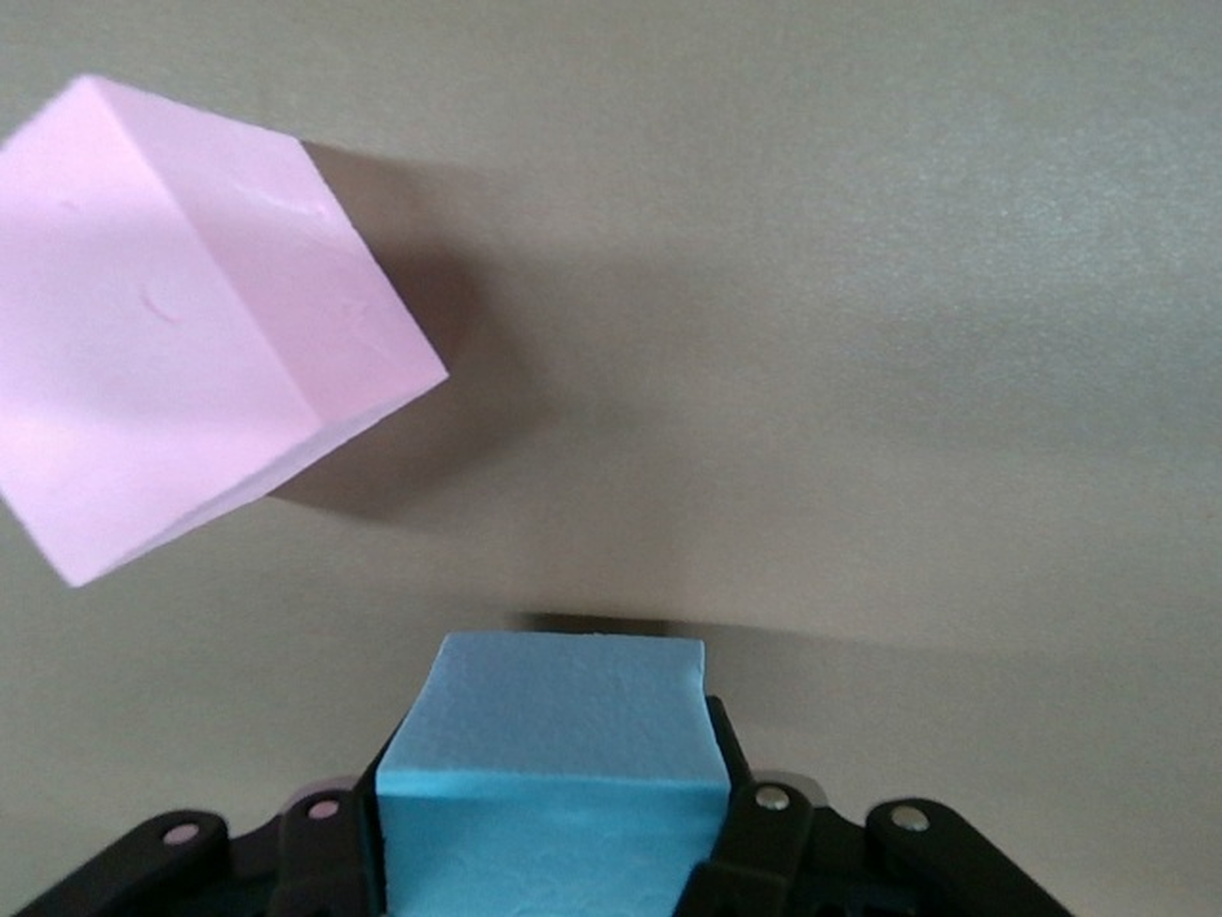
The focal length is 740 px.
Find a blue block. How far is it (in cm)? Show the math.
Position in the image: (554, 784)
Edge pixels: (377, 774), (726, 774)
Size in the image = 726 - 377 = 349 px
Actual size: about 5.7 cm
Distance = focal length * actual size / size in the image = 740 * 5.7 / 349 = 12.1 cm
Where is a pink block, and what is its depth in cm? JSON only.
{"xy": [205, 329], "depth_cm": 11.4}
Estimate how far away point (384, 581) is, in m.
0.189
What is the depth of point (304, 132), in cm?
16.4
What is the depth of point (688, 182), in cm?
15.7
